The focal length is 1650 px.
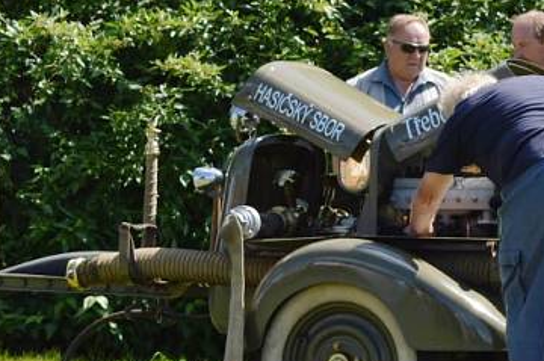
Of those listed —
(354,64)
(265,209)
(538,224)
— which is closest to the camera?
(538,224)

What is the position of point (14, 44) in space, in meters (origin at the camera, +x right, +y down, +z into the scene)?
(-1.71, -0.90, 10.92)

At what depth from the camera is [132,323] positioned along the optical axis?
10.9 m

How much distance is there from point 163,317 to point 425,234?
2.02 meters

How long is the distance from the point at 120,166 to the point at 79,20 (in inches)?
46.6

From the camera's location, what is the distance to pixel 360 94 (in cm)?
773

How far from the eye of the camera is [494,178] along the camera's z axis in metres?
6.78

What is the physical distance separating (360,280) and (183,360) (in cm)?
392

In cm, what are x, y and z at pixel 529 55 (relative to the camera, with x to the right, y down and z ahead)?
(113, -55, 728)

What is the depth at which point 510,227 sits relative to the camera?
670 cm

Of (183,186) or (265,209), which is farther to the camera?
(183,186)

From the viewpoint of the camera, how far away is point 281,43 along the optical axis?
10658 mm

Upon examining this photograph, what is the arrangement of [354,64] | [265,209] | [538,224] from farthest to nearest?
[354,64] > [265,209] > [538,224]

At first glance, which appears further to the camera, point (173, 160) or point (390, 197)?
point (173, 160)

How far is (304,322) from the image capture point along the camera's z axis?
7.27m

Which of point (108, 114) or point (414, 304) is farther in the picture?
point (108, 114)

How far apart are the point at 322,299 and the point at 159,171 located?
355cm

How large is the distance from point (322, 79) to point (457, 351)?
1519mm

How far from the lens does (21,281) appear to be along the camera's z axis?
850 centimetres

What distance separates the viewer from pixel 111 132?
10696 millimetres

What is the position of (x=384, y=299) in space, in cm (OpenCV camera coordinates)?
(47, 50, 691)

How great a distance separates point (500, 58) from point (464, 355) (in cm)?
283

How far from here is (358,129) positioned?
7265 millimetres
